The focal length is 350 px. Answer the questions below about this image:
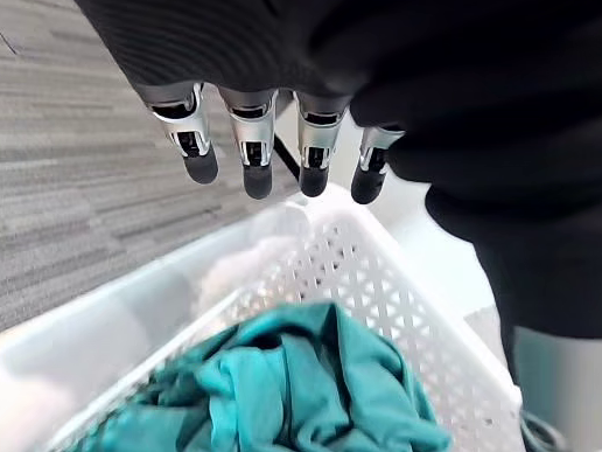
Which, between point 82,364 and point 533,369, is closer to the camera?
point 533,369

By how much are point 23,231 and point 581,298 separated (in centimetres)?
77.2

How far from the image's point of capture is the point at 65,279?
632mm

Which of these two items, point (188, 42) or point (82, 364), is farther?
point (82, 364)

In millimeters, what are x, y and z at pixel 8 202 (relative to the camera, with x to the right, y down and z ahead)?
(-497, -38, 639)

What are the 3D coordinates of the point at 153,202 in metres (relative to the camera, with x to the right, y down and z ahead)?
(-0.332, -0.051, 0.825)

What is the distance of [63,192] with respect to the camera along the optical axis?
2.325 ft

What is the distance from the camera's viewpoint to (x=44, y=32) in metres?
0.890

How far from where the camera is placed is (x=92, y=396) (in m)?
0.156

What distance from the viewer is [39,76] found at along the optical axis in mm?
816

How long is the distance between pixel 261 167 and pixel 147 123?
35.35 inches

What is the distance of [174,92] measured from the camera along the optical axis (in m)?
0.099

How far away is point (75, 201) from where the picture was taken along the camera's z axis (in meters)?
0.714

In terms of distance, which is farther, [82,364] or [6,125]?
[6,125]

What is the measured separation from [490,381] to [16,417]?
23.8 centimetres

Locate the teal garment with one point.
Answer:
(292, 419)

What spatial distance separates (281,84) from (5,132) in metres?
0.838

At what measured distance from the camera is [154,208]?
820 millimetres
